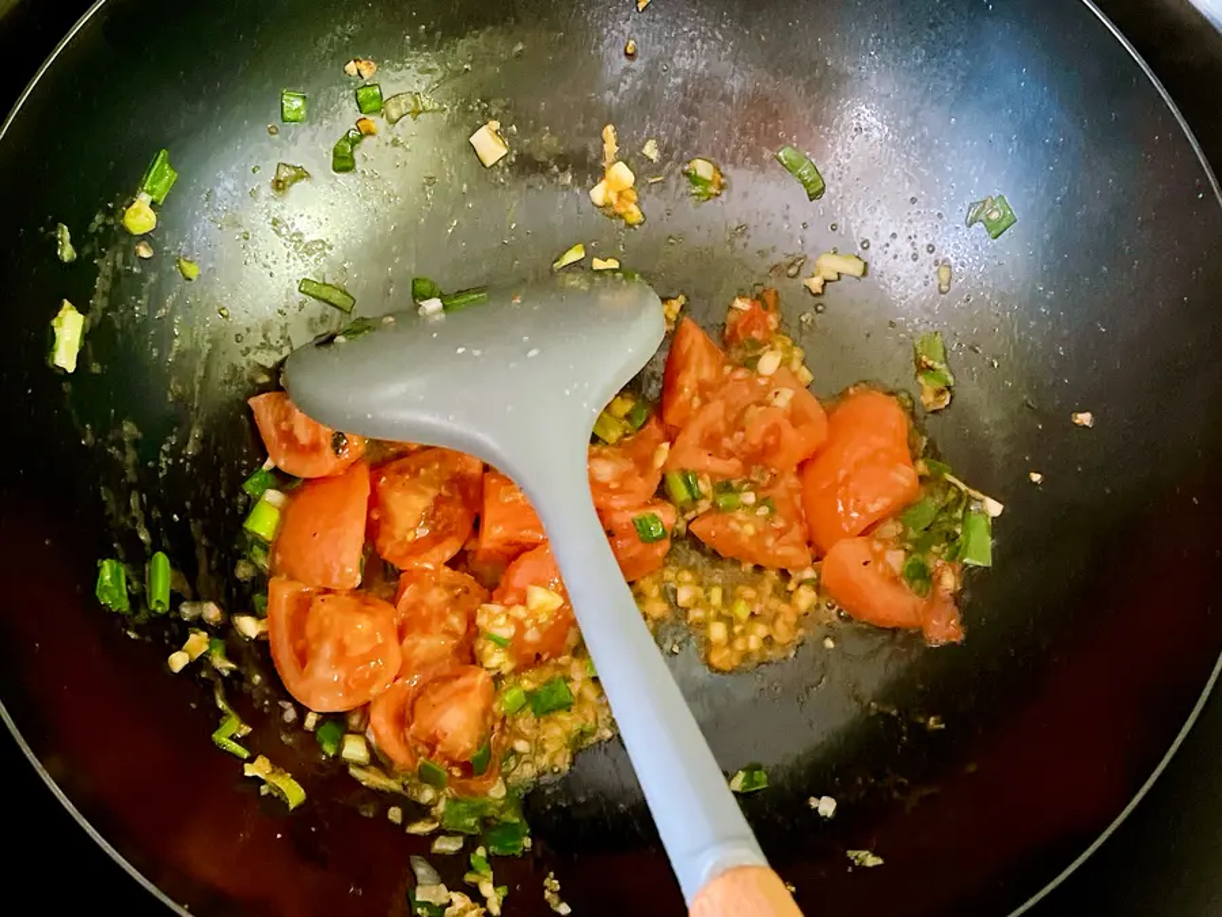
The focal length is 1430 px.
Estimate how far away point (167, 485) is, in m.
0.37
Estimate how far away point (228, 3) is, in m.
0.37
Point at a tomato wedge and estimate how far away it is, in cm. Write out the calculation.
Location: (860, 469)
Endpoints: (824, 552), (888, 396)
Size in the image = √((888 - 824)² + (552 - 396)²) = 169 px
Actual size ≈ 4.8 cm
Depth = focal length × actual size / size in the image = 1430 × 4.8 / 169 = 40.6 cm
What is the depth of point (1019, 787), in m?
0.37
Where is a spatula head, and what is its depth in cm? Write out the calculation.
Location: (485, 368)
Endpoints: (295, 401), (661, 336)
Size in the image = √((661 - 295)² + (401 - 336)²) = 372 px
Actual size ≈ 9.7 cm
Depth = focal length × actual size / size in the image = 1430 × 9.7 / 372 = 37.3 cm
